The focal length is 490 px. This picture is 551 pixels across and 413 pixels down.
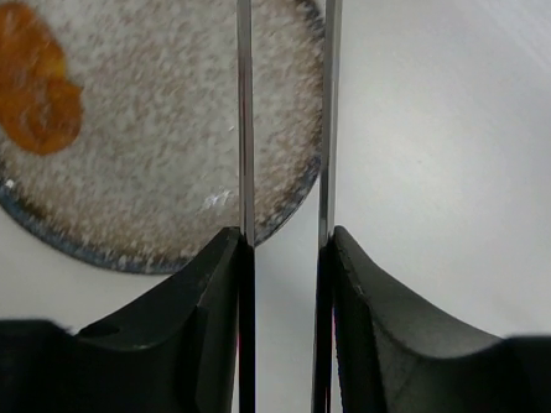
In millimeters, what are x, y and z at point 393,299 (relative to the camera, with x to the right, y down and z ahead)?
(22, 17, 90)

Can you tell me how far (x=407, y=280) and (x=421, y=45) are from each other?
178 mm

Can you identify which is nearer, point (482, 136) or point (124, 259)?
point (482, 136)

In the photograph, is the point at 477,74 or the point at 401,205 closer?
the point at 477,74

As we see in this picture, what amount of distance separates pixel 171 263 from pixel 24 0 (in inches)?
8.55

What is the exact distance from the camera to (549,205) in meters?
0.356

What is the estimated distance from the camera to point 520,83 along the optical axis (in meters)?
0.331

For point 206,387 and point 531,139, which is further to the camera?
point 531,139

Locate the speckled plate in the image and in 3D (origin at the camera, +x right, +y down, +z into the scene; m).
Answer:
[150,188], at (-0.095, -0.014, 0.369)

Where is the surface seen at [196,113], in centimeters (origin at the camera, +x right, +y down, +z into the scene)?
(-5.8, -6.8, 34.9)

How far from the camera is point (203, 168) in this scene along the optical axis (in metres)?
0.360

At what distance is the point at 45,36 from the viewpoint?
0.331m

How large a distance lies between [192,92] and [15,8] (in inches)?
5.28

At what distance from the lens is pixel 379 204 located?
0.365m

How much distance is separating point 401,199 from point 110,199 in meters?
0.222

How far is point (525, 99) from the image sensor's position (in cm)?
33.4

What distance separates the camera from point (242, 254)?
0.124m

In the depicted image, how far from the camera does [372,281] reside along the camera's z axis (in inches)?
3.93
